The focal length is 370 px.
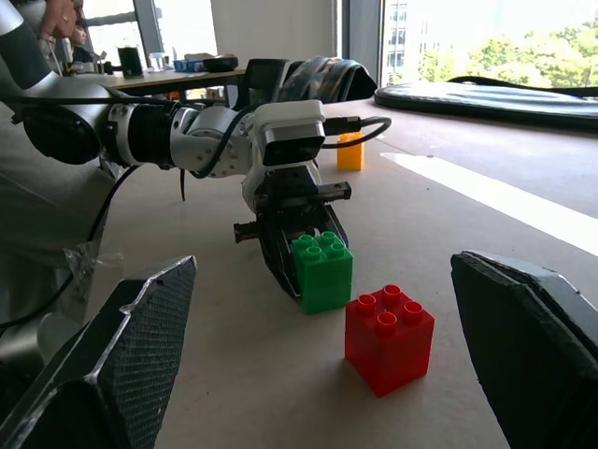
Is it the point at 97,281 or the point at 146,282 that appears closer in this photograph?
the point at 146,282

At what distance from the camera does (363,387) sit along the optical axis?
18.1 centimetres

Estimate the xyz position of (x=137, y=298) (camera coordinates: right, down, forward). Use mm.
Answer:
(-30, 14, 71)

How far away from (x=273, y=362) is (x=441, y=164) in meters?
0.341

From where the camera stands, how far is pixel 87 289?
0.281 m

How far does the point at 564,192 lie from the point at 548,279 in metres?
0.347

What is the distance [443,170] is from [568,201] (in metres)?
0.127

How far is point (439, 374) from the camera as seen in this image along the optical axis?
0.598ft

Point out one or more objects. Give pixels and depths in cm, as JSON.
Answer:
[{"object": "red cube", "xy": [389, 338], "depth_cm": 16.2}]

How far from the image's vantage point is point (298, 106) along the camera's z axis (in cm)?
25.4

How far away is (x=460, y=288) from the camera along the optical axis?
0.094 metres

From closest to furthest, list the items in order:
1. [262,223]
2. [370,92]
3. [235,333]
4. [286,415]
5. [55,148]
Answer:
[286,415]
[235,333]
[262,223]
[55,148]
[370,92]

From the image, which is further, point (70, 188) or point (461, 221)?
point (70, 188)

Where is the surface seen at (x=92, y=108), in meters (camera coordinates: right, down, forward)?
(-0.184, -0.105, 0.335)

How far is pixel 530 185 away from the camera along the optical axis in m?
0.367

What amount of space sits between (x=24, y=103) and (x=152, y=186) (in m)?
0.154

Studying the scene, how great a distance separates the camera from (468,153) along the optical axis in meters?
0.466

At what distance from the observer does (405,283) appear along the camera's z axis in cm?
24.7
